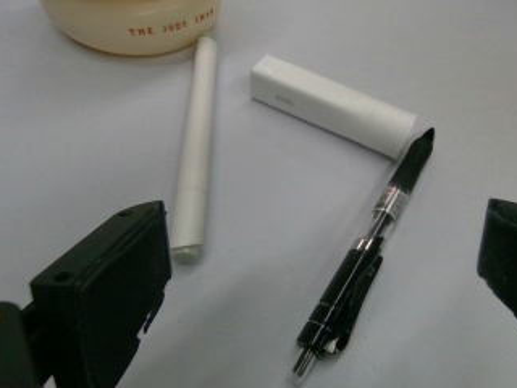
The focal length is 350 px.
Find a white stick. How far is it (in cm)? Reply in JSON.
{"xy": [193, 152], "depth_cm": 16.6}
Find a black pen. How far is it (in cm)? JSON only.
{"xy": [369, 256], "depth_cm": 14.5}
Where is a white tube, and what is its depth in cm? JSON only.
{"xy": [333, 104], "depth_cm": 17.9}
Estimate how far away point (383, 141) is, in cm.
17.7
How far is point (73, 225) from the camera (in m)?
0.144
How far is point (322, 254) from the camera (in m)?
0.152
